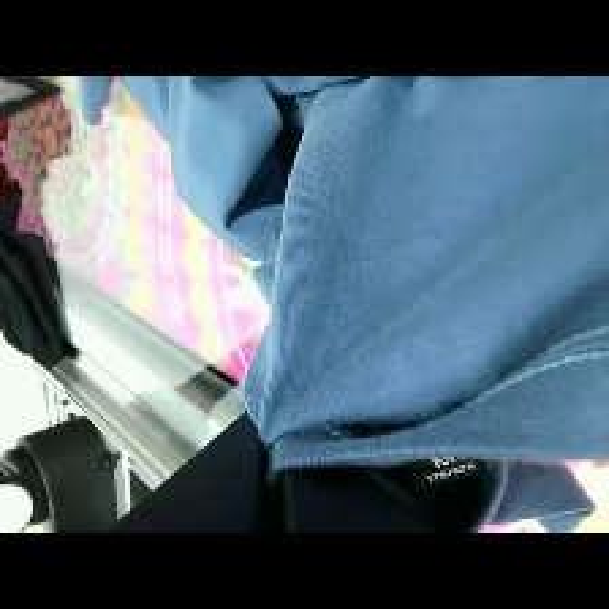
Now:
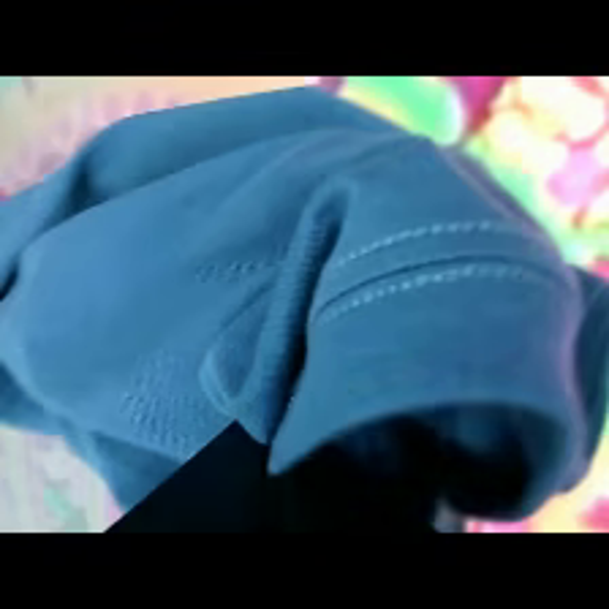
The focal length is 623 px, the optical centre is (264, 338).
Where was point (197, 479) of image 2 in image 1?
on the gripper
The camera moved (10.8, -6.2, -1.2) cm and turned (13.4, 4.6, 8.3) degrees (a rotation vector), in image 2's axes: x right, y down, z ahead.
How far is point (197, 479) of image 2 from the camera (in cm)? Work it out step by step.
In image 1: it moves with the camera, so can't triangulate
Depth by eye ≈ 13.7 cm
